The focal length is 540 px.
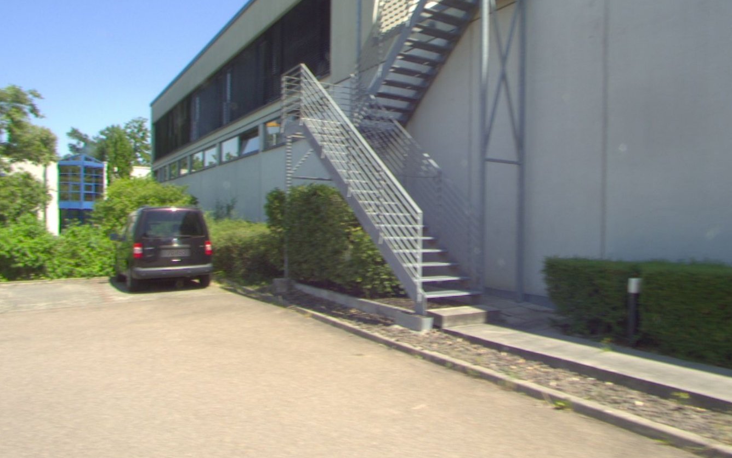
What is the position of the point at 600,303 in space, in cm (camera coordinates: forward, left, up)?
(591, -268, -82)

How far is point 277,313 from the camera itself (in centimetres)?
931

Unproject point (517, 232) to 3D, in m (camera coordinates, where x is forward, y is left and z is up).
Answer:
(8.67, -2.51, -0.05)

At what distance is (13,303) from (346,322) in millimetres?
6869

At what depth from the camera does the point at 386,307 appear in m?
7.98

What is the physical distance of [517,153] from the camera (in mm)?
8678

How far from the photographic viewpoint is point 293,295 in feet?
34.4

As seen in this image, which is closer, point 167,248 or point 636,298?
point 636,298

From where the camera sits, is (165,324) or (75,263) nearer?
(165,324)

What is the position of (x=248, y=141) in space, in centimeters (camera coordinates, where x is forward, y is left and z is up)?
(2231, 468, 339)

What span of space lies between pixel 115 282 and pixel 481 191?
9836 millimetres

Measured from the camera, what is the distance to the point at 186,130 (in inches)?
1219

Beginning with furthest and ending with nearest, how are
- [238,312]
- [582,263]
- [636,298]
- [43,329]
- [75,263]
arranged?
[75,263]
[238,312]
[43,329]
[582,263]
[636,298]

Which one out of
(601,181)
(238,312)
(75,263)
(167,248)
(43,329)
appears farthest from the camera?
(75,263)

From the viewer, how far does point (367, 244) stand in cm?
865

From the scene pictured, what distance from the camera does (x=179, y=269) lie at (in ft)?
40.3

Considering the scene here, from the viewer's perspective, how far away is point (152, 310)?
9830 millimetres

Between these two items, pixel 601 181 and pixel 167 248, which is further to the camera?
pixel 167 248

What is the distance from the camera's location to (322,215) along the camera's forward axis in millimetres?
9611

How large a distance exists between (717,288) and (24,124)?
19663mm

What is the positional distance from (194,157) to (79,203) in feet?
113

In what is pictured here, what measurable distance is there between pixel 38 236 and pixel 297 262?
27.0 ft

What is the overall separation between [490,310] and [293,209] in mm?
4929
